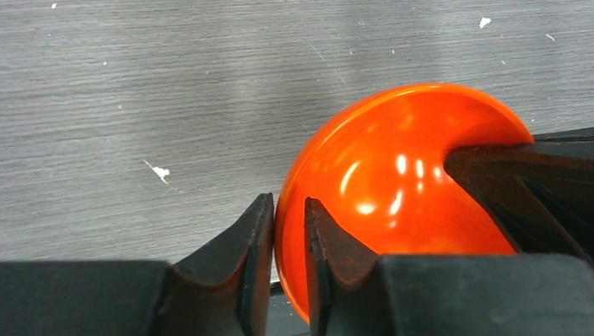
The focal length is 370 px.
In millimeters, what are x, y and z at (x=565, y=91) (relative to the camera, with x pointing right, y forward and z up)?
(237, 319, 67)

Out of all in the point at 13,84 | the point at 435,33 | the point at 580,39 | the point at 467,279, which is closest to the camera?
the point at 467,279

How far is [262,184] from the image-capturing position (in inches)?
10.95

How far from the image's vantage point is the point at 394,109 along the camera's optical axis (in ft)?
0.51

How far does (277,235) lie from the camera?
133 mm

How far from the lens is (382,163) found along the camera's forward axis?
6.97 inches

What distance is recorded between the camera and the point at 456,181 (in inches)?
6.98

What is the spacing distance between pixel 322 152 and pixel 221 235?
65 millimetres

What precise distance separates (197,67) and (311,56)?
8.4 cm

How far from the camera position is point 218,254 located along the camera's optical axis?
0.08 m

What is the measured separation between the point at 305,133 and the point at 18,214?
0.21m

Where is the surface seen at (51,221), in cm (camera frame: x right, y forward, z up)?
(-17.2, 25.2, -3.8)

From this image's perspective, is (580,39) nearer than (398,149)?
No

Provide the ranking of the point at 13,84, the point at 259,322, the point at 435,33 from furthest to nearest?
the point at 435,33, the point at 13,84, the point at 259,322

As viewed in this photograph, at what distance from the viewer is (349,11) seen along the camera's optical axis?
0.884ft

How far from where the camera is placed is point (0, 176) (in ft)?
0.79

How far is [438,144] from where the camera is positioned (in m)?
0.17

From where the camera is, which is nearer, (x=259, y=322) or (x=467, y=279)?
(x=467, y=279)

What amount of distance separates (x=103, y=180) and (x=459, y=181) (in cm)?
22.9

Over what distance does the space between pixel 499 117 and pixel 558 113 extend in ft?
0.75

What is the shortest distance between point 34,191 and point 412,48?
0.29 metres

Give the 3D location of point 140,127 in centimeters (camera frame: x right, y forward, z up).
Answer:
(-11.0, 25.4, 2.8)

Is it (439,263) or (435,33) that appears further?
(435,33)
